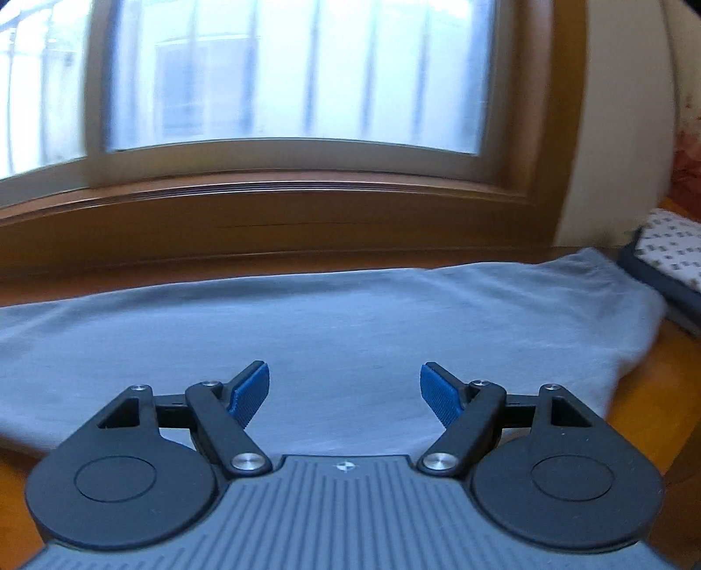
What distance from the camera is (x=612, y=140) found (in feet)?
1.537

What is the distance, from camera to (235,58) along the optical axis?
0.431 m

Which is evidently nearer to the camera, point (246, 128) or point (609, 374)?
point (609, 374)

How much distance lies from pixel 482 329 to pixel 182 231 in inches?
15.56

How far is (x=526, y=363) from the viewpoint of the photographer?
24.7cm

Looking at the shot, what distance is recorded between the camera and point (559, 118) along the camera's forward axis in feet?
1.402

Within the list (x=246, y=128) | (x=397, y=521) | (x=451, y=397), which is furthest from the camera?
(x=246, y=128)

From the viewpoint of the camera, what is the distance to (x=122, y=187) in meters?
0.423

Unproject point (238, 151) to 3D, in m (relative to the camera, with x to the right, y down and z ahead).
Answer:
(-0.174, -0.231, 0.481)

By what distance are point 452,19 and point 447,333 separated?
1.857 ft

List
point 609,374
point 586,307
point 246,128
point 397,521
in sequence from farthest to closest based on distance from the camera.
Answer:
point 246,128
point 586,307
point 609,374
point 397,521

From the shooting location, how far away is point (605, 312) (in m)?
0.315

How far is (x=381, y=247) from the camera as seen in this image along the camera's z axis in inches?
19.43

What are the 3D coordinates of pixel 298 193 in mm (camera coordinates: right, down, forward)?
(-65, -135, 429)

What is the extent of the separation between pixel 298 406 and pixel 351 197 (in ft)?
1.032

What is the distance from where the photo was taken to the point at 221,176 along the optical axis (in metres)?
0.463

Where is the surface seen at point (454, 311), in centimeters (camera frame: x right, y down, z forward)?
(10.7, 1.6, 32.1)

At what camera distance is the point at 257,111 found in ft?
1.605

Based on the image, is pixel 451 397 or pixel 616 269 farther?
pixel 616 269

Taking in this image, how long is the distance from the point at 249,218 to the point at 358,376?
0.952ft

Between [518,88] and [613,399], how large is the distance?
1.762 ft

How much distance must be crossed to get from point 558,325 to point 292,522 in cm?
35.0
